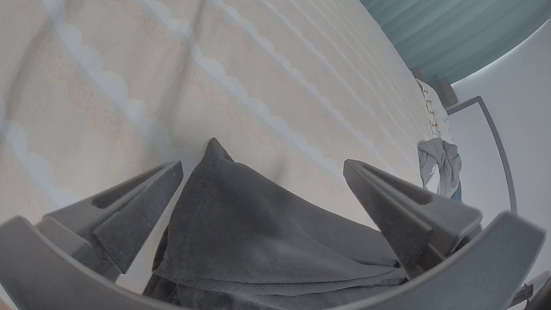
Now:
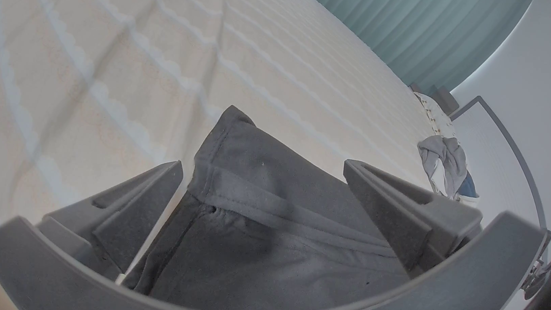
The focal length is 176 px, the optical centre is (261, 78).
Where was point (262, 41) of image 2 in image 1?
[263, 19]
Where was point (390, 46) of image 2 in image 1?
[399, 27]
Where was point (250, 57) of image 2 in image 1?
[245, 46]
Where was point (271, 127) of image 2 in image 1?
[268, 160]
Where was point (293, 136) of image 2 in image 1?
[295, 166]
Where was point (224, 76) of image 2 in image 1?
[203, 83]
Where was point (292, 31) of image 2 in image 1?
[302, 3]
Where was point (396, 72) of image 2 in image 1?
[400, 54]
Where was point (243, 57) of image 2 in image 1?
[235, 47]
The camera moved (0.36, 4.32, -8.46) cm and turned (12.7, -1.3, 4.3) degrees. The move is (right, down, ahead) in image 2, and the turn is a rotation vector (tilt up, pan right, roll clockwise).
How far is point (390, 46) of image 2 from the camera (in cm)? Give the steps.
In image 1: (399, 27)
Lens distortion: too large to triangulate
Depth by eye ≈ 130.7 cm
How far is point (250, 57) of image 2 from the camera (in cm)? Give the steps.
In image 1: (245, 46)
Lens distortion: small
Without the rotation = (245, 46) rotated by (-12.7, 1.3, -4.3) degrees = (248, 86)
Shift in y = 86 − 57 = 29 px
Pixels from centre = 86 − 78 = 8 px
Depth = (focal length × move down − pixels from centre × move ahead) / shift = (176 × 4.32 − 8 × (-8.46)) / 29 = (760.32 − (-67.68)) / 29 = 828 / 29 = 28.6 cm
